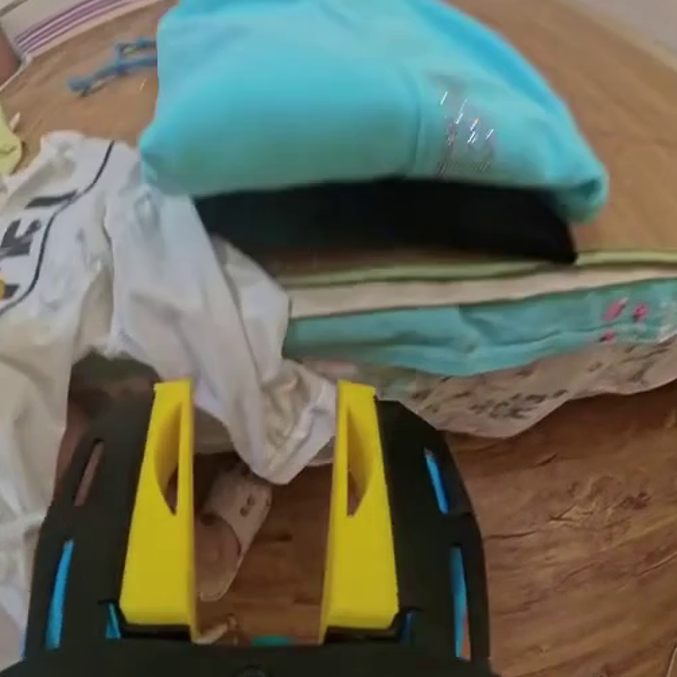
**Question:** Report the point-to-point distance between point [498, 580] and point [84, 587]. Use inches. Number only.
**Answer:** 30.8

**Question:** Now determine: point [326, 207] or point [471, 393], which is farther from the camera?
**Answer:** point [471, 393]

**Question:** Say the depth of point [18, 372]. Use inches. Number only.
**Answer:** 7.4

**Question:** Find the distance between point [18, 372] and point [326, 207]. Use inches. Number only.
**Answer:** 9.1

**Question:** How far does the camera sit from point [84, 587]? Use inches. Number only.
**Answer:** 1.8

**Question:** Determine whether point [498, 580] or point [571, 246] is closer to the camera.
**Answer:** point [571, 246]

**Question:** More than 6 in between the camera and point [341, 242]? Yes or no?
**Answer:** Yes.

